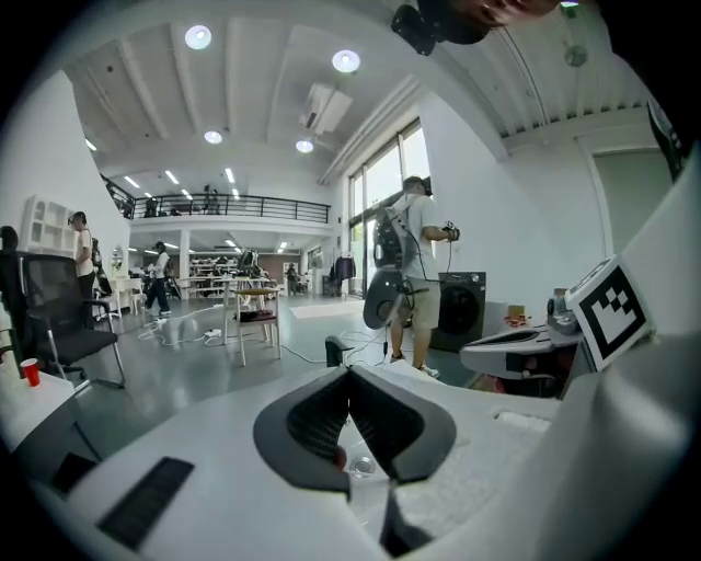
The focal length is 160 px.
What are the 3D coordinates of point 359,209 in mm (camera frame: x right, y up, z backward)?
(316, 2142, -4731)

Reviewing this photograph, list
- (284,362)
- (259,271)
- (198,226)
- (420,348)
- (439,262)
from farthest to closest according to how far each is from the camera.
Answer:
(198,226), (439,262), (259,271), (284,362), (420,348)

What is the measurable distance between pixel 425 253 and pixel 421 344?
65.9cm

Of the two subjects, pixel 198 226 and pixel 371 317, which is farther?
pixel 198 226

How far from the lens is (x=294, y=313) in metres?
3.048

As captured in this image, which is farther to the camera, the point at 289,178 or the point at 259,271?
the point at 289,178

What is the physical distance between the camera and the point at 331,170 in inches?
187.71

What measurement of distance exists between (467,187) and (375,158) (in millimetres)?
3024

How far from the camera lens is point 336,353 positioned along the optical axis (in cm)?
38.3

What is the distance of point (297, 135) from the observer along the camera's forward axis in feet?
13.137

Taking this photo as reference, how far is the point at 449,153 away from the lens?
200.6cm

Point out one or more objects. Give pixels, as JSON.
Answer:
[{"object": "drain", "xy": [358, 466]}]

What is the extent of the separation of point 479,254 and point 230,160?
698.3 cm

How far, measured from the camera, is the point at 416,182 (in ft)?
3.864

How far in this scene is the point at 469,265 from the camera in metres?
2.011

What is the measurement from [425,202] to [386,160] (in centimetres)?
357.8

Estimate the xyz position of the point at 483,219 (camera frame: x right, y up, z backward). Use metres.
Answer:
(1.771, 0.816, -1.770)

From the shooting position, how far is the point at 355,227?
15.944 feet
